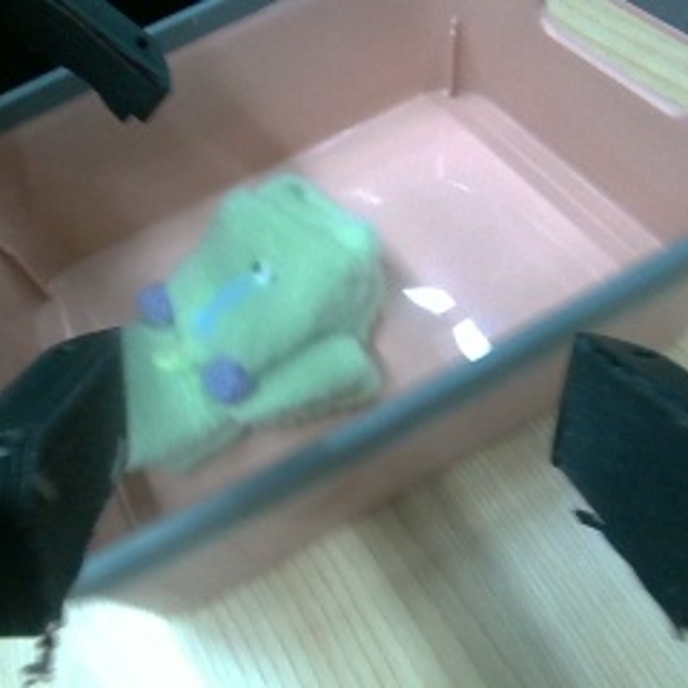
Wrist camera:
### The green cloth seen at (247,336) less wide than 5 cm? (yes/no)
no

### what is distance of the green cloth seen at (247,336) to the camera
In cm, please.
21.1 cm

